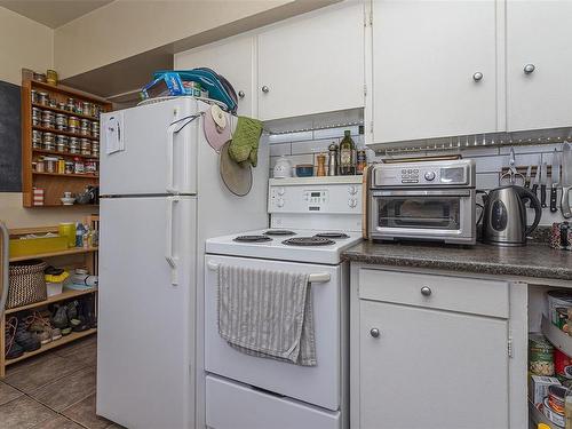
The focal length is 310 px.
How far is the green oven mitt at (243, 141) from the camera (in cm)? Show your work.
Edges: (250, 117), (241, 164)
Real size: about 26.1 cm
Apparent size = sqrt((250 - 241)^2 + (164 - 117)^2) = 48 px
Distance from the camera = focal length * real size / apparent size = 310 * 26.1 / 48 = 168.6 cm
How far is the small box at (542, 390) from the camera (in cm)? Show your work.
Edges: (528, 384), (561, 384)
Real size: about 11.3 cm
Apparent size = 561 - 528 = 33 px
Distance from the camera = focal length * real size / apparent size = 310 * 11.3 / 33 = 106.2 cm
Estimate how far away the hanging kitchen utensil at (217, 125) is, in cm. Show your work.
Edges: (217, 104), (217, 152)
Real size: about 23.6 cm
Apparent size = 152 - 104 = 48 px
Distance from the camera = focal length * real size / apparent size = 310 * 23.6 / 48 = 152.4 cm
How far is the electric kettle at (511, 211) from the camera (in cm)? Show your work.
Edges: (481, 213), (541, 213)
Real size: about 26.4 cm
Apparent size = 541 - 481 = 60 px
Distance from the camera = focal length * real size / apparent size = 310 * 26.4 / 60 = 136.4 cm
